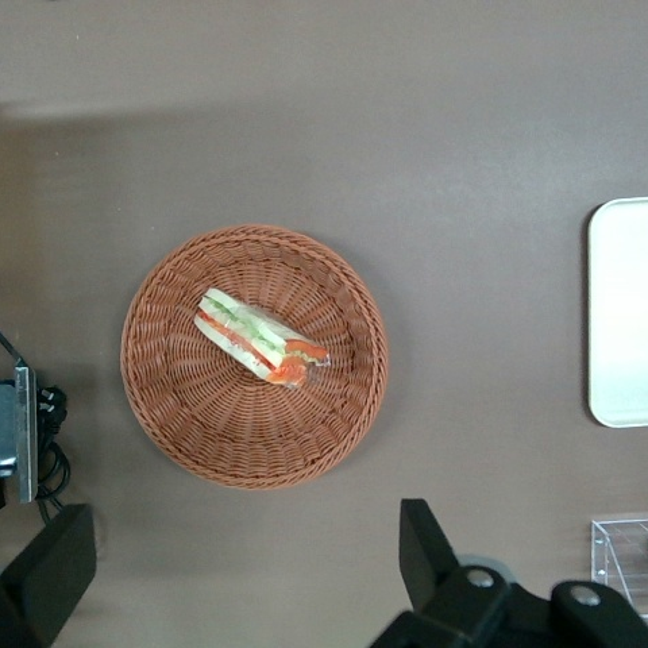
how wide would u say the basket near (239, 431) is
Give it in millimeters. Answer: 290mm
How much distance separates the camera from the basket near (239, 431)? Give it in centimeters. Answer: It's roughly 61.8cm from the lens.
